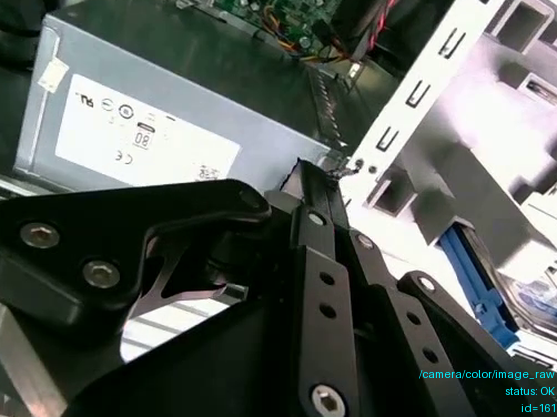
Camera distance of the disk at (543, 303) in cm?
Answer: approximately 32.2 cm
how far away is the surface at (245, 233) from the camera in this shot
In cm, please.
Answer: approximately 11.0 cm
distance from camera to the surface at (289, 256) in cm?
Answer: approximately 10.0 cm
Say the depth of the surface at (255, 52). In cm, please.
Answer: approximately 28.6 cm
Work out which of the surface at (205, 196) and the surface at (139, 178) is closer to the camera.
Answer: the surface at (205, 196)
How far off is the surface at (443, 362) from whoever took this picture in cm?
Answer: approximately 8.2 cm
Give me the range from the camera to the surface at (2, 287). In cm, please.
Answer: approximately 7.1 cm
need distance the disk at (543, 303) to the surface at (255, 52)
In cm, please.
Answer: approximately 27.4 cm
